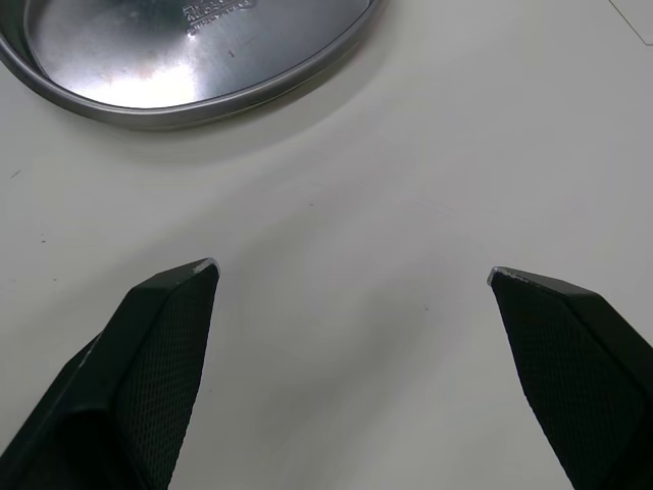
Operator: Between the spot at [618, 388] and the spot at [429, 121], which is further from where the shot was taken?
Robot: The spot at [429, 121]
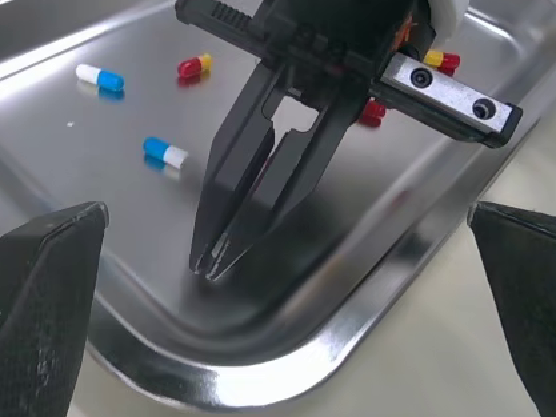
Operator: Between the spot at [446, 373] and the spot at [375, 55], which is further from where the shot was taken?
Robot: The spot at [446, 373]
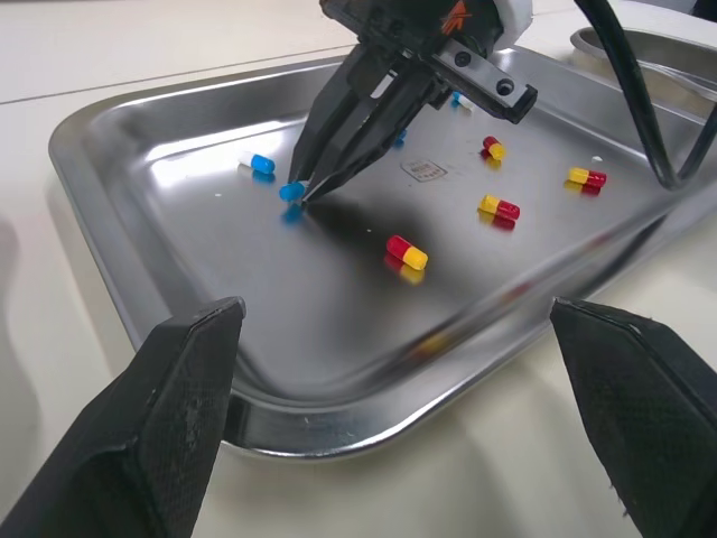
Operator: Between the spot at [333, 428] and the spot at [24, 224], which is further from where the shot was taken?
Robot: The spot at [24, 224]
